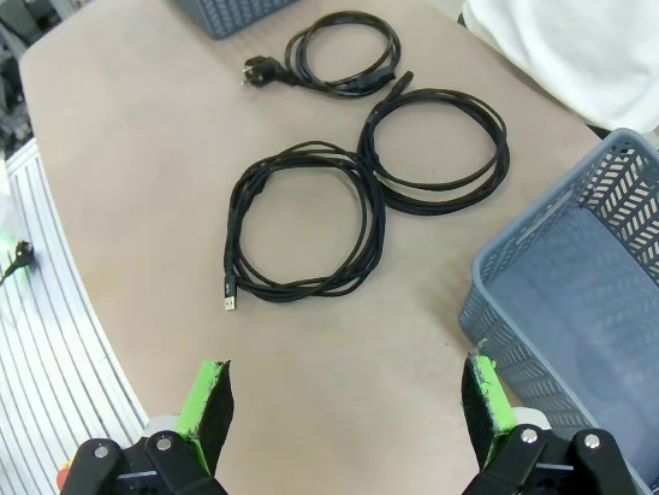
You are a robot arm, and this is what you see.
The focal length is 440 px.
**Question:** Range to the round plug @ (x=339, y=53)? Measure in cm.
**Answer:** 54.0cm

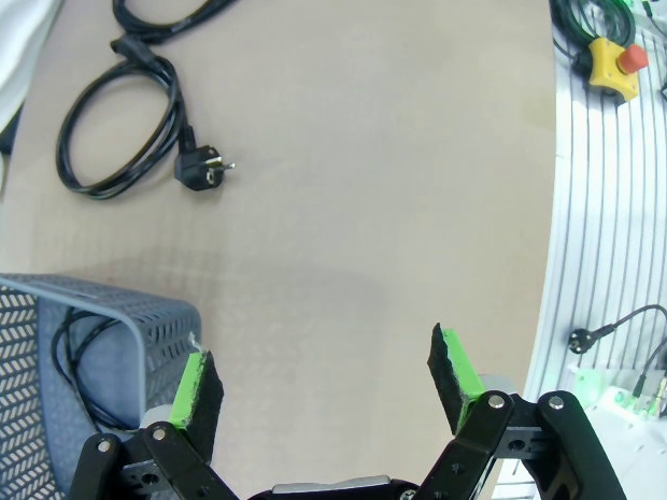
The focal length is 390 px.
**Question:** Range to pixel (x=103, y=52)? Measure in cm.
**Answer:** 34.1cm

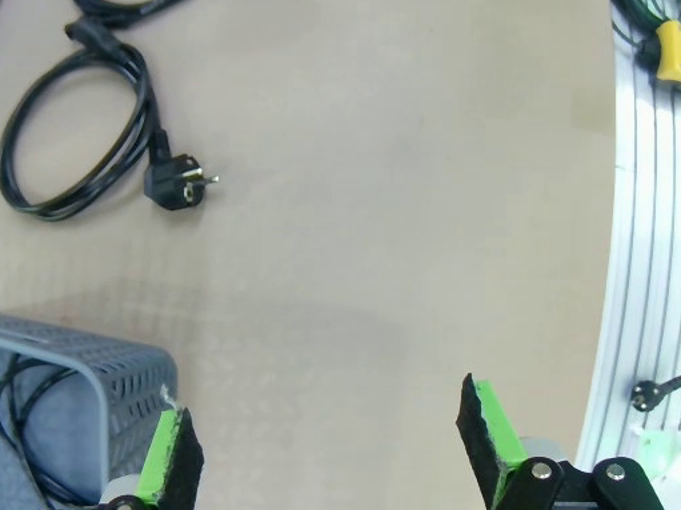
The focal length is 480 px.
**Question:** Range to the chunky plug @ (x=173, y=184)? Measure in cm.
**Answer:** 31.2cm

